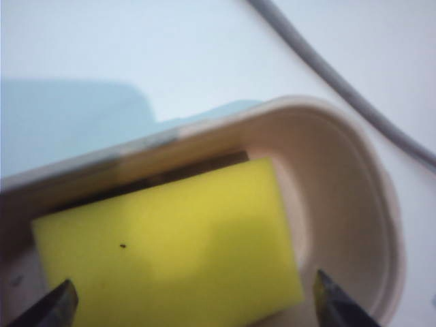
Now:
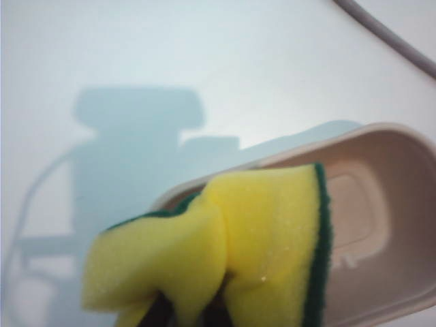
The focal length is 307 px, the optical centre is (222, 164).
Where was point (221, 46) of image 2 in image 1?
[121, 68]
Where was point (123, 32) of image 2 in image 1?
out of view
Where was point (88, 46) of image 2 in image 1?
out of view
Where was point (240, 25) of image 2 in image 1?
[150, 43]
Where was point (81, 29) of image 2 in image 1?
out of view
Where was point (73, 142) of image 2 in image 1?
out of view
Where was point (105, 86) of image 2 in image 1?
out of view
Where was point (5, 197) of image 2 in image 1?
out of view
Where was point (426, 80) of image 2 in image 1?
[367, 131]
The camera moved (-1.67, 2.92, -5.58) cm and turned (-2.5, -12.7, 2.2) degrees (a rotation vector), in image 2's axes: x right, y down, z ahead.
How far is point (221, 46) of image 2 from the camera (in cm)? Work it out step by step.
In image 1: (121, 68)
Lens distortion: small
Corrected for the turn = (121, 68) rotated by (2.5, 12.7, -2.2) degrees = (188, 61)
Parallax in x = 188 - 221 = -33 px
Pixels from centre = 188 - 222 = -34 px
Depth = (focal length * move right - pixels from centre * move ahead) / parallax = (307 * (-1.67) - (-34) * (-5.58)) / (-33) = (-512.69 - 189.72) / (-33) = -702.41 / (-33) = 21.3 cm
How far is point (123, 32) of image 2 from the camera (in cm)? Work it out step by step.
In image 1: out of view, so can't triangulate
Depth by eye ≈ 21.6 cm
